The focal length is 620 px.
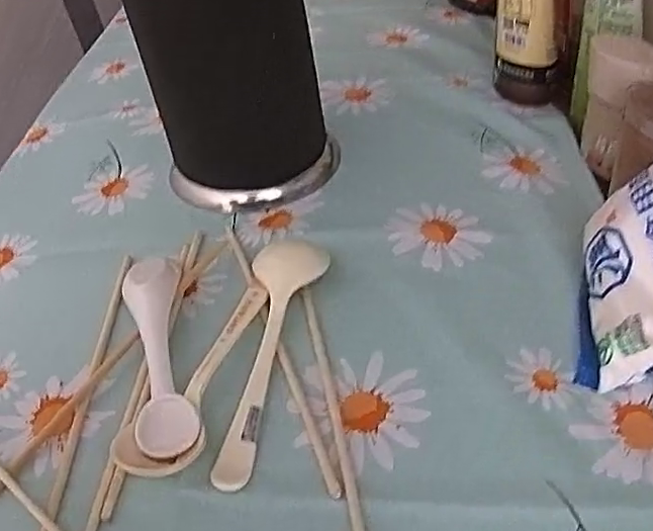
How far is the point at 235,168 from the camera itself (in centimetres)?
38.5

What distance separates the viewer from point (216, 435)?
0.895 ft

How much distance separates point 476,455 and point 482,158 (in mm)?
228

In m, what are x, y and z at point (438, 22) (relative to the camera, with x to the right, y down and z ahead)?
(0.128, -0.256, 0.615)

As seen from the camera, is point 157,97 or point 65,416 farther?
point 157,97

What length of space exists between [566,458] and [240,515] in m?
0.147

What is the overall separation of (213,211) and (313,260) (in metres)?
0.098

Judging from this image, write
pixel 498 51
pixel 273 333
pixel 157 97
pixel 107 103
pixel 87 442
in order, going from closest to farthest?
pixel 87 442 < pixel 273 333 < pixel 157 97 < pixel 498 51 < pixel 107 103

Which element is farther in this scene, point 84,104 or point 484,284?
point 84,104

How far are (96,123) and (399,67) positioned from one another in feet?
0.892

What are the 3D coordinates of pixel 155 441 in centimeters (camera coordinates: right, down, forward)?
(-7.6, 7.8, 26.1)

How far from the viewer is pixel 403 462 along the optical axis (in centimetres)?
25.7

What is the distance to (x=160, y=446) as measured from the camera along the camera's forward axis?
0.259 metres

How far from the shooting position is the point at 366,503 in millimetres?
243

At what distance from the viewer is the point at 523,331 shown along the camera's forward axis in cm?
30.7

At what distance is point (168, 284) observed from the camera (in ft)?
1.058

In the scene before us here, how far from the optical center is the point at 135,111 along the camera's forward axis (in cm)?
52.5

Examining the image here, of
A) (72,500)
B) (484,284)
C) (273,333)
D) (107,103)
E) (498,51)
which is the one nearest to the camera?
(72,500)

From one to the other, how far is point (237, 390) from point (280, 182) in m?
0.155

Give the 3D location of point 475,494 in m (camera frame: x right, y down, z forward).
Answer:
(0.066, 0.091, 0.243)

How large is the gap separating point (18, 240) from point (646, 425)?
0.407m

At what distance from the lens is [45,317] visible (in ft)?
1.118

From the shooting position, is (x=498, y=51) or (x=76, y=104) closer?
(x=498, y=51)
